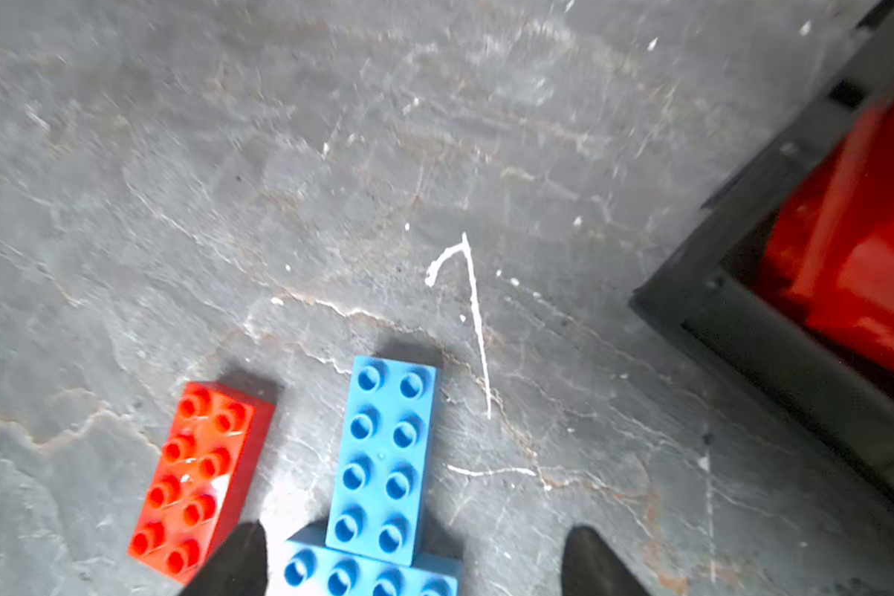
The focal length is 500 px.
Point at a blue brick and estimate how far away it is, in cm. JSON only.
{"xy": [380, 483], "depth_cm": 17.7}
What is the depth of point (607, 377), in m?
0.188
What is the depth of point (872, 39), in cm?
12.0
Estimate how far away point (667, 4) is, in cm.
21.4
